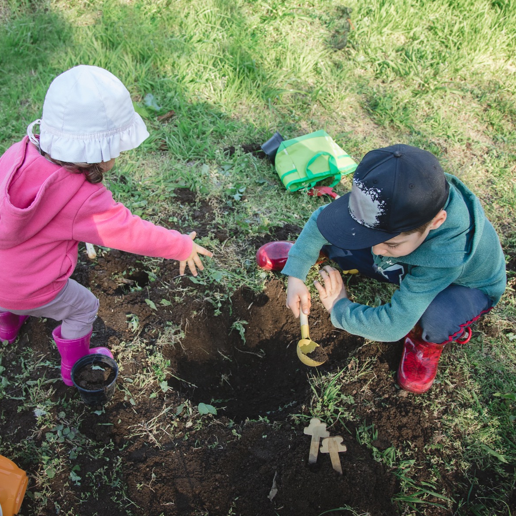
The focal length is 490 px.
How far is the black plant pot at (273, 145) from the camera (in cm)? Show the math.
Edges: (265, 154), (283, 138)
True size parallel to the image plane ≈ 16.6 cm
Apparent size = sqrt((283 - 265)^2 + (154 - 138)^2) = 24 px
Depth = focal length * true size / apparent size = 490 * 16.6 / 24 = 338.9 cm
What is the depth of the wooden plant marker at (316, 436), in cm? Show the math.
Edges: (326, 425), (308, 462)
True size parallel to the image plane ≈ 17.3 cm
Apparent size = sqrt((326 - 308)^2 + (462 - 425)^2) = 41 px
Depth = focal length * true size / apparent size = 490 * 17.3 / 41 = 206.8 cm
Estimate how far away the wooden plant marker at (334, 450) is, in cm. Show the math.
Edges: (340, 436), (341, 474)
True size parallel to the image plane ≈ 15.8 cm
Apparent size = sqrt((341 - 340)^2 + (474 - 436)^2) = 38 px
Depth = focal length * true size / apparent size = 490 * 15.8 / 38 = 203.7 cm
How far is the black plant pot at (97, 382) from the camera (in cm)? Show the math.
Edges: (95, 353), (94, 405)
True size parallel to the image plane ≈ 23.3 cm
Apparent size = sqrt((95 - 94)^2 + (405 - 353)^2) = 52 px
Depth = focal length * true size / apparent size = 490 * 23.3 / 52 = 219.6 cm
